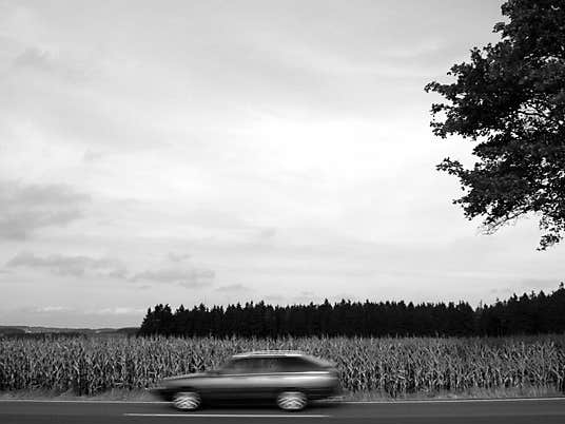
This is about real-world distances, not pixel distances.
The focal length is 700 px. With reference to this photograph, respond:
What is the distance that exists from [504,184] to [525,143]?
167cm

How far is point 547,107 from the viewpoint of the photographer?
2503 cm

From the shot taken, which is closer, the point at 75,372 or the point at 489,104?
the point at 489,104

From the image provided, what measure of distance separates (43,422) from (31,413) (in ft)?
8.27

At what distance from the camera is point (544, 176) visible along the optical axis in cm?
2487

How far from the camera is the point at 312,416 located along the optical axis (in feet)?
63.5

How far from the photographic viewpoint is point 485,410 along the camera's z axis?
1976 cm

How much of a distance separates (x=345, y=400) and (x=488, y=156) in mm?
10571

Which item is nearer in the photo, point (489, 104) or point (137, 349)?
point (489, 104)

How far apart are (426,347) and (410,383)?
5.27 ft

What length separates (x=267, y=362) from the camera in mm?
20977

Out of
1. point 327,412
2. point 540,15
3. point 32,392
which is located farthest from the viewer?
point 32,392

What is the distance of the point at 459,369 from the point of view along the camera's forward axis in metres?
27.4

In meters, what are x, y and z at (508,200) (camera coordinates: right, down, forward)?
(8.12, -0.40, 24.53)

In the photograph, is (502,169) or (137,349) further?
(137,349)

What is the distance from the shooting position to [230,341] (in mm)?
32108

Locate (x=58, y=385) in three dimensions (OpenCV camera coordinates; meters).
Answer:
(-9.94, 7.74, 31.35)

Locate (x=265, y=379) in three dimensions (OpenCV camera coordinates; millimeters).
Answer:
(-514, 4995, 20630)

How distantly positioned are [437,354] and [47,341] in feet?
60.5

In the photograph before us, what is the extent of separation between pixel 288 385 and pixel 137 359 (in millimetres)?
12438

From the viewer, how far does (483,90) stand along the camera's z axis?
1023 inches

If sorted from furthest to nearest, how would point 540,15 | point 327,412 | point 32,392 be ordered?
point 32,392 → point 540,15 → point 327,412

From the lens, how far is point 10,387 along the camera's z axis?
1276 inches
